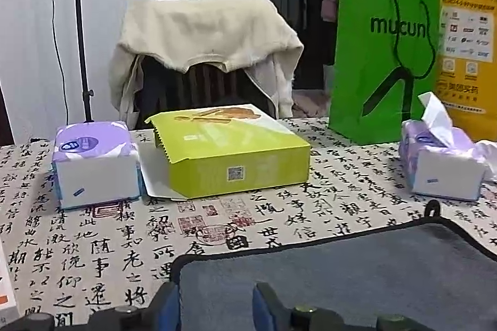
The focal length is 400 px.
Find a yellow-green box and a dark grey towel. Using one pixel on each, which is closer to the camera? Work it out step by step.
Yellow-green box: at (222, 150), depth ≈ 46.2 cm
Dark grey towel: at (426, 272), depth ≈ 30.9 cm
Comparison: 30.9 < 46.2
Closer: dark grey towel
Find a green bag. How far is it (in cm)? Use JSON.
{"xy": [388, 27], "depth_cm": 55.5}
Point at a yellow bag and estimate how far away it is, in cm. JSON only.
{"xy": [477, 13], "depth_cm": 55.1}
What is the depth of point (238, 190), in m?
0.47
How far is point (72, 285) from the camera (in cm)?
32.4
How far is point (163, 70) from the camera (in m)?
1.33
